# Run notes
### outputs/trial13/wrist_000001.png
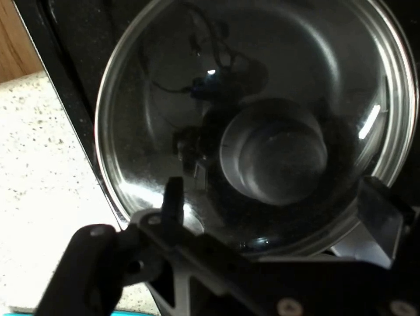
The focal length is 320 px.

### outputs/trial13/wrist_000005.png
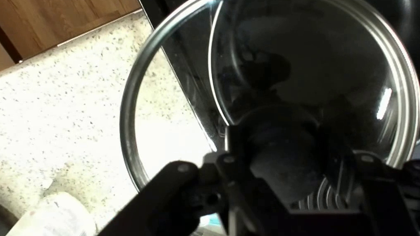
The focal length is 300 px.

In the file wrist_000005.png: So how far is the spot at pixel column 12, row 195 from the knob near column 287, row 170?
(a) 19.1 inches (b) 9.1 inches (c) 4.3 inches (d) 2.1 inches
a
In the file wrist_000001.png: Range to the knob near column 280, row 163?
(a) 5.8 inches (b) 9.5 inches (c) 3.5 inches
a
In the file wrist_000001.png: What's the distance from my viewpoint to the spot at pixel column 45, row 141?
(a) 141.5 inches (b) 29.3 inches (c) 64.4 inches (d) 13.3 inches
d
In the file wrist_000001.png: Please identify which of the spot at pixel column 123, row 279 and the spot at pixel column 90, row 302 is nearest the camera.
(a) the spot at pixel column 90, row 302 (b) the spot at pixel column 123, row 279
a
